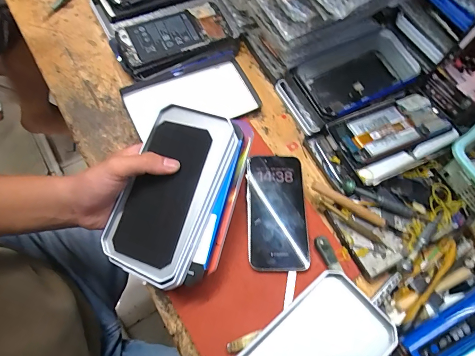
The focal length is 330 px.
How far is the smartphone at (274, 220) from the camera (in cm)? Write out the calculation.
Opposite edges: (273, 155), (278, 272)
Physical size across the view: about 14.6 cm
Size in pixels = sqrt((278 - 273)^2 + (272 - 155)^2) = 117 px
Depth = focal length * physical size / size in pixels = 330 * 14.6 / 117 = 41.2 cm
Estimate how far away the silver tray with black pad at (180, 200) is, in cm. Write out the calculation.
Opposite edges: (202, 112), (138, 277)
Physical size across the view: about 18.6 cm
Size in pixels = sqrt((202 - 138)^2 + (277 - 112)^2) = 177 px
Depth = focal length * physical size / size in pixels = 330 * 18.6 / 177 = 34.7 cm
